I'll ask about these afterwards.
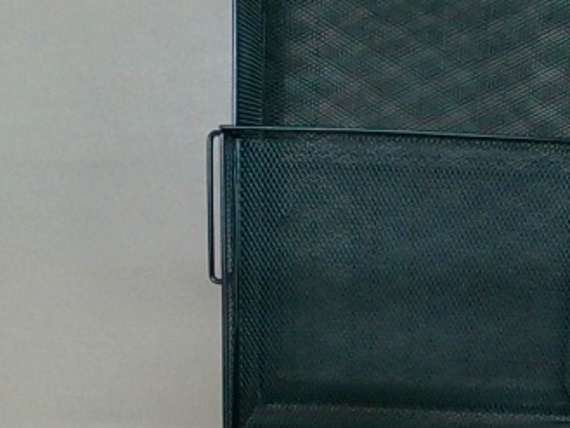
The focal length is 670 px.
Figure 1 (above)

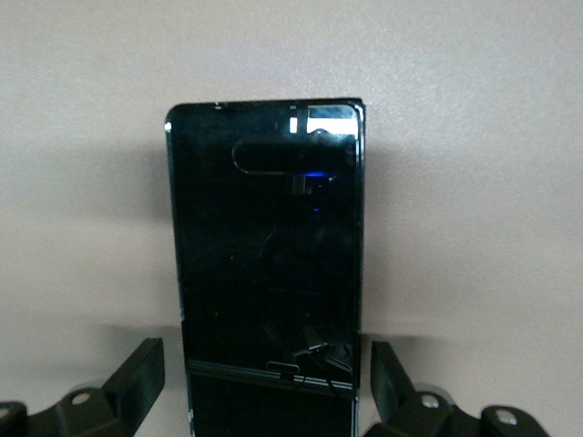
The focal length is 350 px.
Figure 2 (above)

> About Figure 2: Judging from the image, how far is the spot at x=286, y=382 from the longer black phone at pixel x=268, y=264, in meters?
0.048m
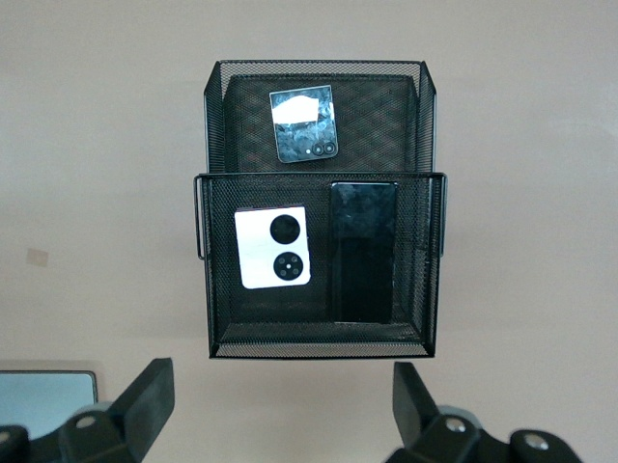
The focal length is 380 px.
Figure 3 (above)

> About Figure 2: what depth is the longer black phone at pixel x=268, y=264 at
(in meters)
0.125m
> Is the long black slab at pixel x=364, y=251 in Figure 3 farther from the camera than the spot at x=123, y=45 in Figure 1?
no
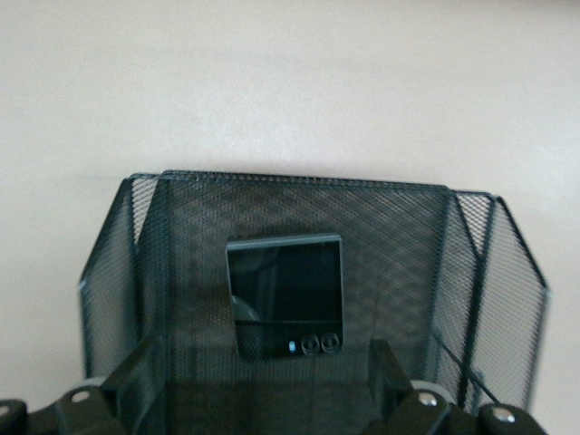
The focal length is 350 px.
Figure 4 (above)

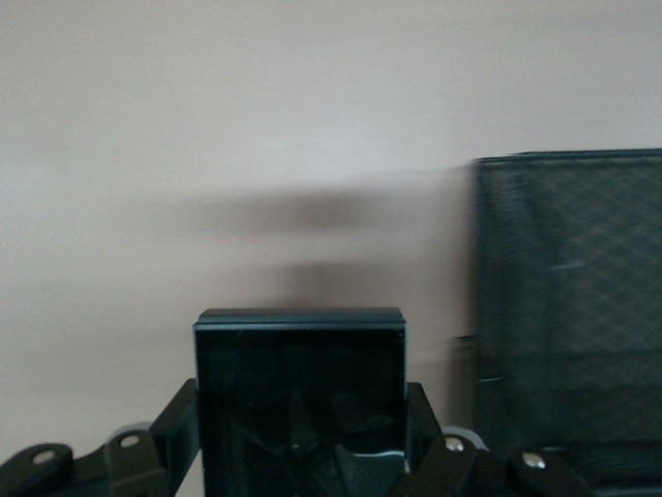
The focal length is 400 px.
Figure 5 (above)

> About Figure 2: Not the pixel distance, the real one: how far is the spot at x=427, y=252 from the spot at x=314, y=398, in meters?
0.072m
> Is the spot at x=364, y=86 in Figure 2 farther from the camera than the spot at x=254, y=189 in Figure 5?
no
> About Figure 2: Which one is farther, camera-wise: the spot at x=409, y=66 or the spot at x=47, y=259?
the spot at x=47, y=259
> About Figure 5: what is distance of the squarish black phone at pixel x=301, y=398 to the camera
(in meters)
0.135m
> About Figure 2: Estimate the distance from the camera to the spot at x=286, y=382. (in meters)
0.134m
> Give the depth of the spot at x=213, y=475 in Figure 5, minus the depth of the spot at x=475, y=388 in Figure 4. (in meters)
-0.110m
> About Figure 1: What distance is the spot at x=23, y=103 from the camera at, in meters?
0.570m
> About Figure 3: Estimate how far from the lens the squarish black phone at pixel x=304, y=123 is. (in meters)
0.438m
